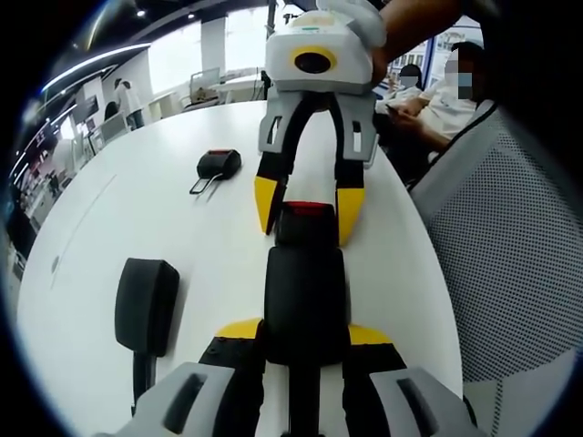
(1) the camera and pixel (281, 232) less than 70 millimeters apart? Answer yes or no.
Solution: no
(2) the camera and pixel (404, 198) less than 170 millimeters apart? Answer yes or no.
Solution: no
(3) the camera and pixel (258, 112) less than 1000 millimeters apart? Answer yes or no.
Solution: yes
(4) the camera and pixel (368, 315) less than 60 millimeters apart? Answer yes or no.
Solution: no
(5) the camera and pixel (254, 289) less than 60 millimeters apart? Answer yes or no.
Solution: no
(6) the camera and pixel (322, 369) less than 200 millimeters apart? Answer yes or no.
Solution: yes
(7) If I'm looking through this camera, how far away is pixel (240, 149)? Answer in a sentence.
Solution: I'd estimate 280 millimeters.
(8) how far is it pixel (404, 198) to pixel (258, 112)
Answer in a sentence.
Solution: They're about 430 millimeters apart.
